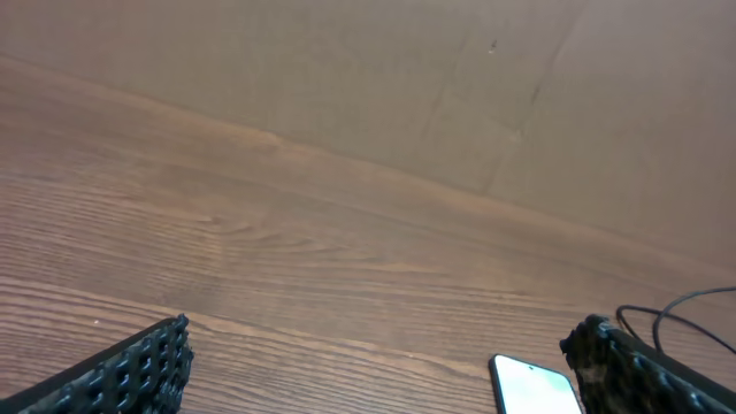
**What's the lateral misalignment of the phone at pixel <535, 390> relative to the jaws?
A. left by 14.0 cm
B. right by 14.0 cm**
B

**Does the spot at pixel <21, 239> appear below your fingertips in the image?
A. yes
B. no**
B

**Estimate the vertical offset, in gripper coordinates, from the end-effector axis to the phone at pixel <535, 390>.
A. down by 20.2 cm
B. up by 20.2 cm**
A

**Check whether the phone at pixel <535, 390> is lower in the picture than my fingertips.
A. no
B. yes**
B

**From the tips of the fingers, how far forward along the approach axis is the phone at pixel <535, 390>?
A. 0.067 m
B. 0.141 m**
B

